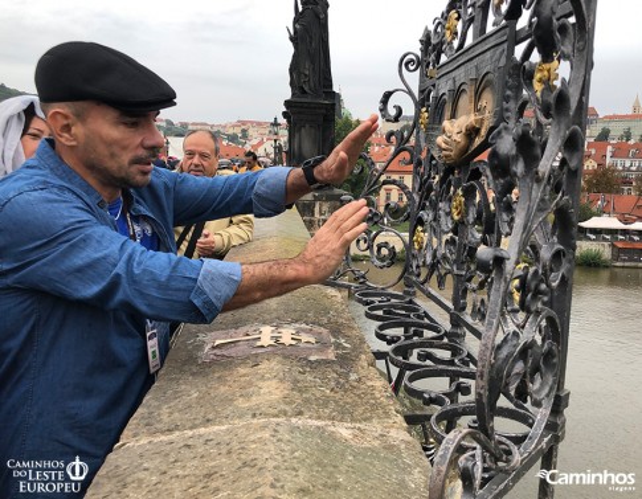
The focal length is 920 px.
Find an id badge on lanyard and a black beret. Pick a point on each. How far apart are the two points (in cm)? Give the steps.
Id badge on lanyard: pixel (152, 347), depth: about 203.5 cm
Black beret: pixel (99, 78), depth: about 181.2 cm
Gap in the image plane: about 55.6 cm
Depth gap = 203.5 - 181.2 = 22.3 cm
Total distance = sqrt(gap in the image plane^2 + depth gap^2) = sqrt(55.6^2 + 22.3^2) = 59.9 cm
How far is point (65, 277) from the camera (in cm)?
173.4
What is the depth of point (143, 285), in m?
1.77
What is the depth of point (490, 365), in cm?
167.0
